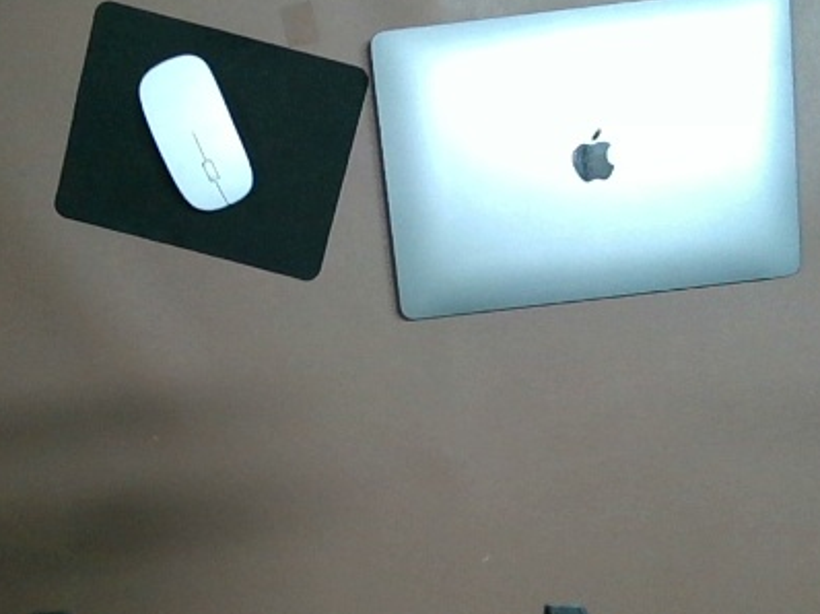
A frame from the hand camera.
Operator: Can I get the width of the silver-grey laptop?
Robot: 20.7 cm
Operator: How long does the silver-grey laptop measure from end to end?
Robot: 30.1 cm
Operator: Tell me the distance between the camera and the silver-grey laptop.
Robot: 58.6 cm
